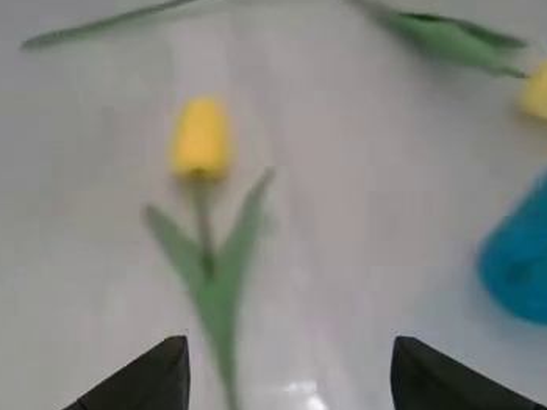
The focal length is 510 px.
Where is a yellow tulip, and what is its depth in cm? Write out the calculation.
Location: (199, 154)
Edges: (200, 97), (200, 179)
Size in the image = 179 - 97 = 82 px
True size ~ 4.5 cm
Distance = focal length * true size / size in the image = 510 * 4.5 / 82 = 28.0 cm
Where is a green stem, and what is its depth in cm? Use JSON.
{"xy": [67, 35], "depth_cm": 35.2}
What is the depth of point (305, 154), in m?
0.311
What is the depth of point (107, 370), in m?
0.249
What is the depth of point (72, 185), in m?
0.296
